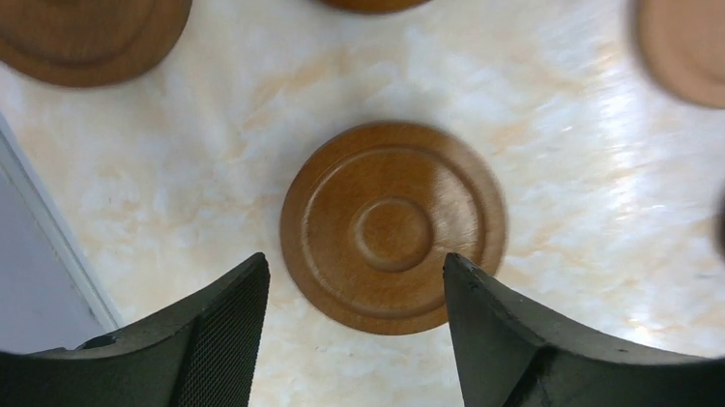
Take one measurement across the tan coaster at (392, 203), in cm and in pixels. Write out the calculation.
Physical size: about 10.9 cm
Edges: (314, 304), (467, 148)
Apparent size = sqrt((467 - 314)^2 + (304 - 148)^2) = 219 px
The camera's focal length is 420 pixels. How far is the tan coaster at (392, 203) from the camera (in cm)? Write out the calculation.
Depth = focal length * physical size / apparent size = 420 * 10.9 / 219 = 20.9 cm
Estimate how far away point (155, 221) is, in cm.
21.6
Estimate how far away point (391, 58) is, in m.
0.184
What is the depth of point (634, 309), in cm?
22.1
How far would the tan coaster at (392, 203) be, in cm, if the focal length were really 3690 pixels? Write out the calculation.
Depth = focal length * physical size / apparent size = 3690 * 10.9 / 219 = 183.7 cm
